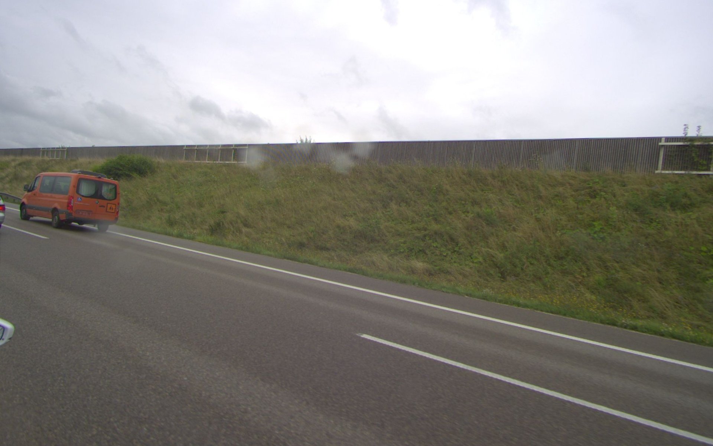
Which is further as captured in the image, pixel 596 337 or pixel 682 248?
pixel 682 248

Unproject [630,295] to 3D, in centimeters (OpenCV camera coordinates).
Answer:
(959, 211, 1293)

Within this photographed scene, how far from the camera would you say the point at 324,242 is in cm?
1987

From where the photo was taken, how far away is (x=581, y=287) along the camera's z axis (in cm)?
1369

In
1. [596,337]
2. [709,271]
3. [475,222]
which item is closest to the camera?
[596,337]

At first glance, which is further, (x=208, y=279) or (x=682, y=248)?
(x=682, y=248)

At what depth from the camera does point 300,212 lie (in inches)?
947

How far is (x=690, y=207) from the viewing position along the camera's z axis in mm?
16060

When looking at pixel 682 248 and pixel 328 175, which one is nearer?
pixel 682 248

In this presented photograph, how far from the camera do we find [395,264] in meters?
17.0

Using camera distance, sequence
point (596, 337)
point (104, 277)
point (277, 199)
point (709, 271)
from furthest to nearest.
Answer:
point (277, 199), point (709, 271), point (596, 337), point (104, 277)

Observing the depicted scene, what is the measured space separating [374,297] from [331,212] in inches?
565

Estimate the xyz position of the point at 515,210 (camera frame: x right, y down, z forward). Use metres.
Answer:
(8.01, -1.11, 18.68)

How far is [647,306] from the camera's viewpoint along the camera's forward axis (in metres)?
12.2

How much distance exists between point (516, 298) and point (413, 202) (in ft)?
35.9

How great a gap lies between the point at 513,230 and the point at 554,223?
1859 mm

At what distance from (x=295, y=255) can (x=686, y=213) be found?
17.4 meters

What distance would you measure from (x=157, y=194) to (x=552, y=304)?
1264 inches

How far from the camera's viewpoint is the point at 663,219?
15539 millimetres

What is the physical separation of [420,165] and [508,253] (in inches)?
419

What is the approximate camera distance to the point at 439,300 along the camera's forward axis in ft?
32.3

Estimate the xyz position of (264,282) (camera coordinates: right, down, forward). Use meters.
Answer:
(-2.31, 1.17, 9.08)

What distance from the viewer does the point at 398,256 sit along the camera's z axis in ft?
58.1
